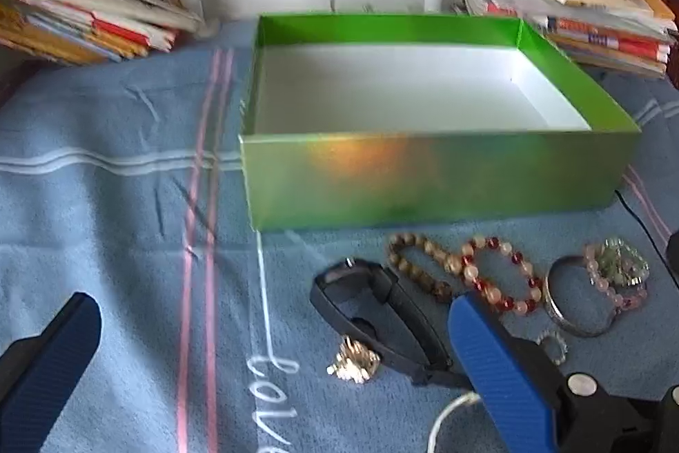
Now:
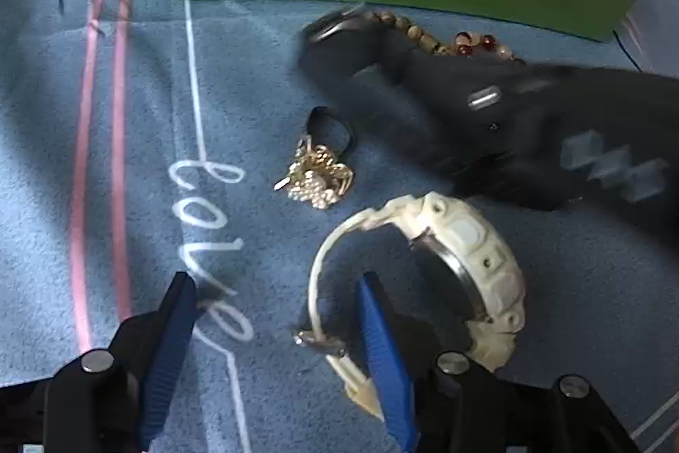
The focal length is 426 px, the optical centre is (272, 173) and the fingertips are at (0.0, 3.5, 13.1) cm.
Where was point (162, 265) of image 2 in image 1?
[241, 425]
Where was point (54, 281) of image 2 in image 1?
[164, 431]
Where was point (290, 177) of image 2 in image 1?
[336, 363]
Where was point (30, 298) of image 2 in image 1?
[146, 440]
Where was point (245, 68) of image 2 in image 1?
[302, 289]
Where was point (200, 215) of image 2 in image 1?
[268, 393]
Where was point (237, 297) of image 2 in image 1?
[290, 446]
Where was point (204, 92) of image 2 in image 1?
[272, 308]
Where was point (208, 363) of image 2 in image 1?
out of view
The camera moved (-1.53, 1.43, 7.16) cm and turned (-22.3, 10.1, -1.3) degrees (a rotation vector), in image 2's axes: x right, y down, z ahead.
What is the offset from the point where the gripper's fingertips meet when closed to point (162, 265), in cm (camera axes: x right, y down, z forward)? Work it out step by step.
In image 1: (241, 425)
Lens distortion: too large to triangulate
Depth by eye ≈ 13.1 cm
Right of the camera = (x - centre x) * depth / focal length = (162 - 272) * 13.1 / 426 = -3.4 cm
Down from the camera = (y - centre y) * depth / focal length = (265 - 173) * 13.1 / 426 = 2.8 cm
Offset = (right, down, depth) - fingertips = (-3.4, 2.8, 13.1) - (0.0, 3.5, 13.1) = (-3.4, -0.7, 0.0) cm
If I closed now, would that point be between the fingertips? maybe
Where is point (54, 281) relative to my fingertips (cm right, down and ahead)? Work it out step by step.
In image 1: (164, 431)
Lens distortion: too large to triangulate
Depth by eye ≈ 12.3 cm
Right of the camera ≈ -7.1 cm
Down from the camera ≈ 3.5 cm
Offset = (right, down, depth) - fingertips = (-7.1, 3.5, 12.3) - (0.0, 3.5, 13.1) = (-7.1, 0.0, -0.8) cm
If I closed now, would that point be between the fingertips? no
